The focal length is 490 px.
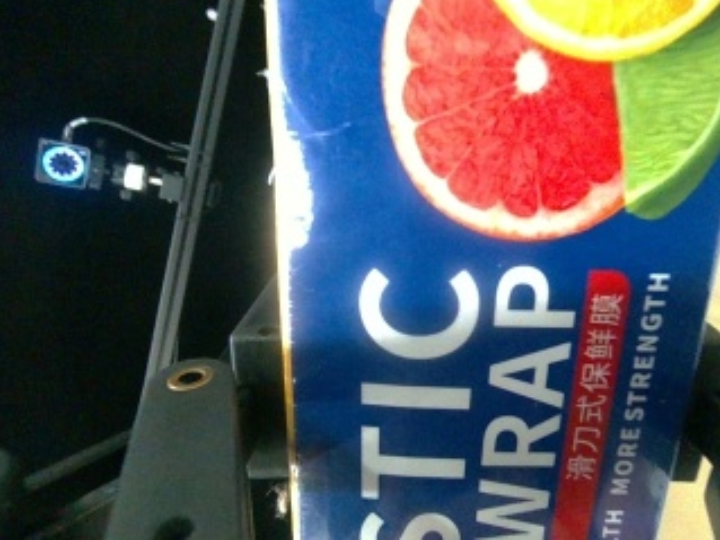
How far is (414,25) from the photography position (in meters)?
0.044

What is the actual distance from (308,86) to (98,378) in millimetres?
1034

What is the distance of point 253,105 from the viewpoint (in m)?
0.893

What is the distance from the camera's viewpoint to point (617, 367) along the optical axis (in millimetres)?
55

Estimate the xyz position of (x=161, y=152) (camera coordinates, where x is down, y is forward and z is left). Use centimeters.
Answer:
(-20.4, 88.5, 34.2)

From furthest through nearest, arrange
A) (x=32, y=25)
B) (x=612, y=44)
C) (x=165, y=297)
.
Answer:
(x=165, y=297)
(x=32, y=25)
(x=612, y=44)

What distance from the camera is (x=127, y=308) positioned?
3.034 feet

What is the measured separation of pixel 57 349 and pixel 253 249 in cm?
38.0

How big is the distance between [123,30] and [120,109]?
12.2cm

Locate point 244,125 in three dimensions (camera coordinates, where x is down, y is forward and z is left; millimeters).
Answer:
(-259, 899, 203)

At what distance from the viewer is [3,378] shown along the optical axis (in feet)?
3.023

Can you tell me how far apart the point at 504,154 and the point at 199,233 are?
3.048 ft

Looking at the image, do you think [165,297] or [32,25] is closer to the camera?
[32,25]

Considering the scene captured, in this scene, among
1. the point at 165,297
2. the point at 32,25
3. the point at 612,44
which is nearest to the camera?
the point at 612,44

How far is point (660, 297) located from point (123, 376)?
40.72 inches

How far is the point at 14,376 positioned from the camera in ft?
3.027

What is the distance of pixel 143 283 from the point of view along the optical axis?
92.1 centimetres

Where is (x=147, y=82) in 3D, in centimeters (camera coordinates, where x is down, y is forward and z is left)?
(-31.2, 84.7, 35.0)

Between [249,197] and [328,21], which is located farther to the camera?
[249,197]

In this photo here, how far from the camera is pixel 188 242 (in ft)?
2.981

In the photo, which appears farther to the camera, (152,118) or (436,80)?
(152,118)

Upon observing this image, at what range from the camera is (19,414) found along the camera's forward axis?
0.945 m
